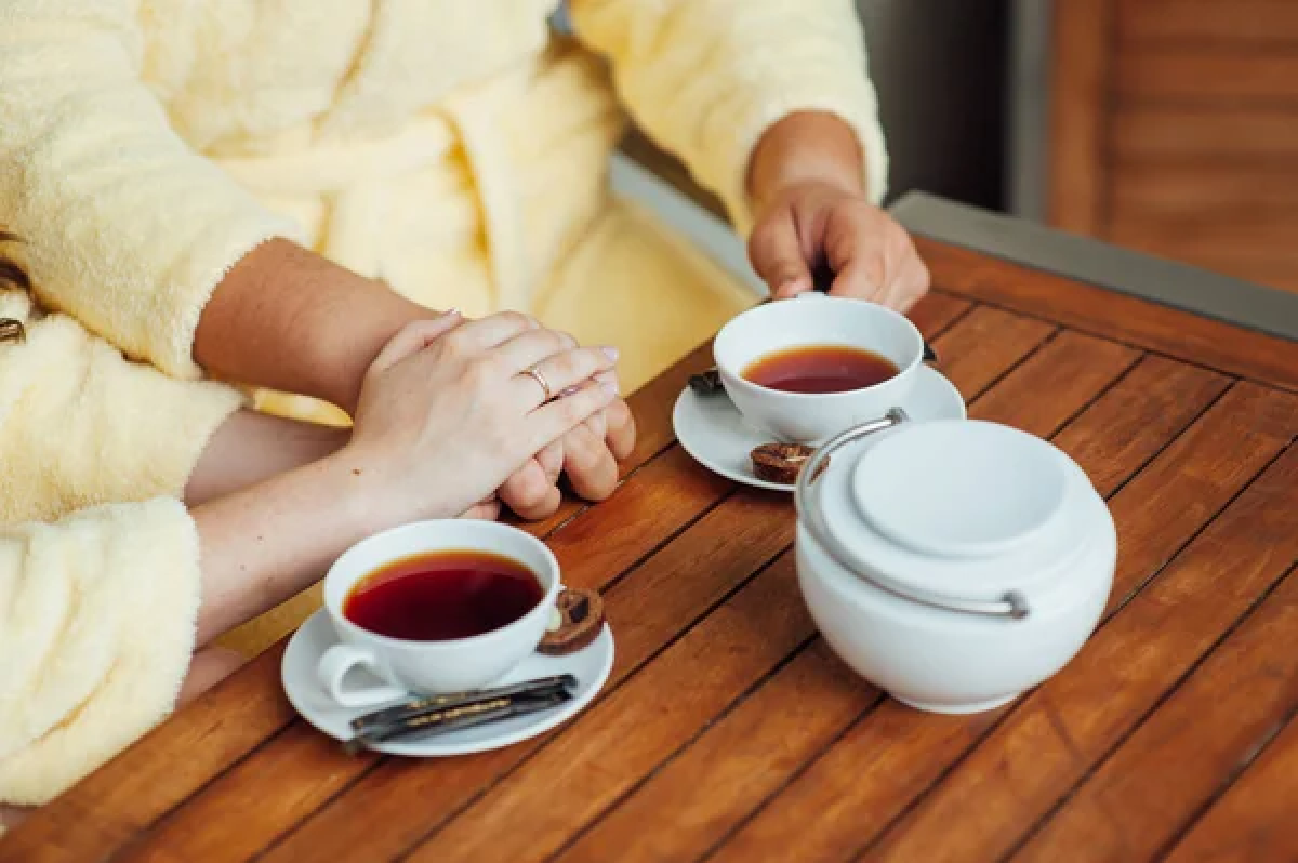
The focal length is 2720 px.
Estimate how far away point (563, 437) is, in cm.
134.6
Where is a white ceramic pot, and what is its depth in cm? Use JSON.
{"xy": [952, 559], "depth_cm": 114.7}
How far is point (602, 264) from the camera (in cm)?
180.7
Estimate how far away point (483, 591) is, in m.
1.230
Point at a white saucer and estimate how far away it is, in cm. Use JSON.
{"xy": [451, 740], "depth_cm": 118.7}
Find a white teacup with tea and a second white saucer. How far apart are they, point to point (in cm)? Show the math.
White teacup with tea: at (435, 608), depth: about 122.1 cm
Second white saucer: at (738, 437), depth: about 140.3 cm
Difference in the image plane: about 16.1 cm
Depth difference = 140.3 - 122.1 = 18.2 cm
Distance = sqrt(difference in the image plane^2 + depth difference^2) = sqrt(16.1^2 + 18.2^2) = 24.3 cm
